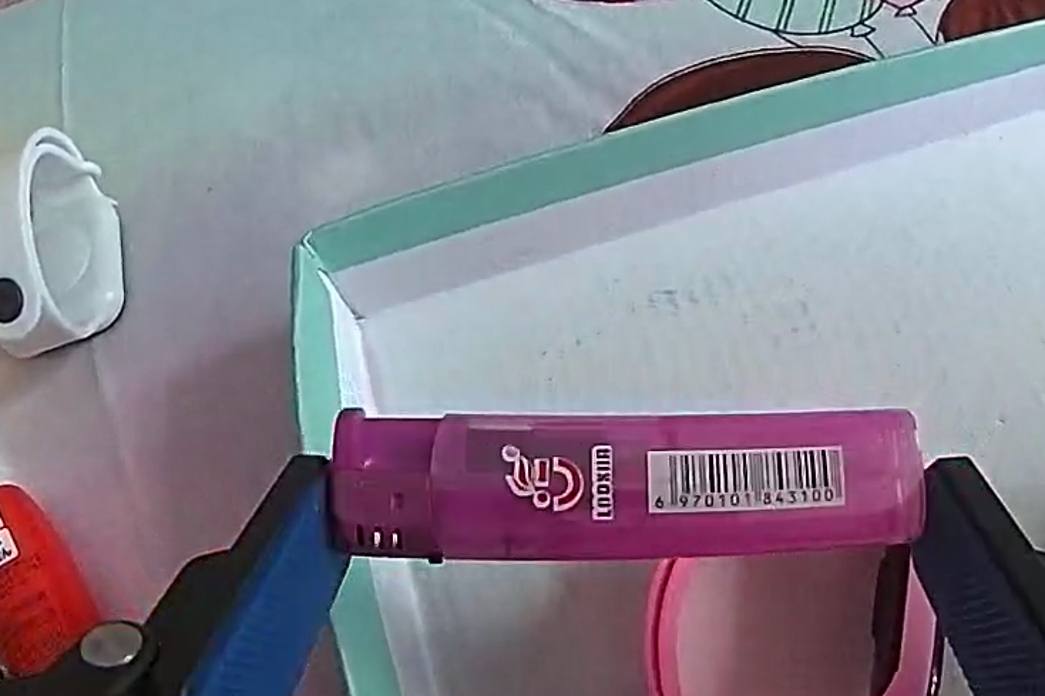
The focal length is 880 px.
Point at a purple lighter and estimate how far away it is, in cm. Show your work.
Pixel: (782, 477)
Edges: (626, 416), (626, 558)
Span in the image = 558 − 416 = 142 px
Physical span ≈ 1.9 cm
Depth = focal length × physical span / span in the image = 880 × 1.9 / 142 = 11.8 cm
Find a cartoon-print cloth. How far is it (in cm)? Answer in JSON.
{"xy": [252, 86], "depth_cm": 22.7}
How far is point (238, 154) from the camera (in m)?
0.213
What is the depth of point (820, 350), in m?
0.173
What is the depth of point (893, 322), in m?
0.176
